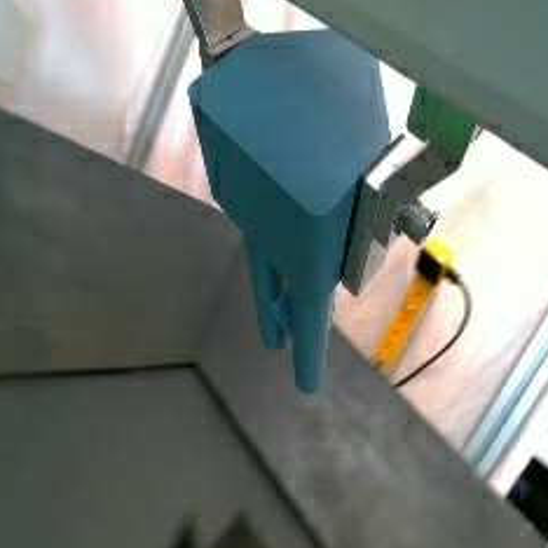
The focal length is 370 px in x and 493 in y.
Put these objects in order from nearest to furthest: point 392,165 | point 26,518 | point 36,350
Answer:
point 392,165
point 26,518
point 36,350

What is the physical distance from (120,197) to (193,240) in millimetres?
136

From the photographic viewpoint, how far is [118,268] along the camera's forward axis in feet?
1.545

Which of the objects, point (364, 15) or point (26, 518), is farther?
point (26, 518)

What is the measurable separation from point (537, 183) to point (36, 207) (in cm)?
69.3

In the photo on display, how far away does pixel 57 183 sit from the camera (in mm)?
414

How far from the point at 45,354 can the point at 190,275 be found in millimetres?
236

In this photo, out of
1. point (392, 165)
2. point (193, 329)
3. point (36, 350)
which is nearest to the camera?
point (392, 165)

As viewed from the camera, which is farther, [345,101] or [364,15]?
[345,101]

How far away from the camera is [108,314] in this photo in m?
0.453

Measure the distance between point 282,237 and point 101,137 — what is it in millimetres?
1015

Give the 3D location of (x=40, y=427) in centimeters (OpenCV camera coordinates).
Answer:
(-22.3, 11.0, 34.4)

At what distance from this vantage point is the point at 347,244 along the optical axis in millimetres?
129

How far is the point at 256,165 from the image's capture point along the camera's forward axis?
0.117 m

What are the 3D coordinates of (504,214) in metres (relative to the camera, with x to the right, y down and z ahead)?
(0.372, -0.072, 0.590)

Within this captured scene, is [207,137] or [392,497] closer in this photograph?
[207,137]

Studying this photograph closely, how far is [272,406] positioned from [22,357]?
0.318 m

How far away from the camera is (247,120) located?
0.122 metres

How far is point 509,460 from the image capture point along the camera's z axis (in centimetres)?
53.2

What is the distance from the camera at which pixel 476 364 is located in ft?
1.934

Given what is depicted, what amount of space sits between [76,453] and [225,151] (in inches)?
12.79

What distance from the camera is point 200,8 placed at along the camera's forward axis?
0.121 metres

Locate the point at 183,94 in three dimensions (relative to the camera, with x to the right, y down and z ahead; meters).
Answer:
(-0.241, -0.360, 0.977)
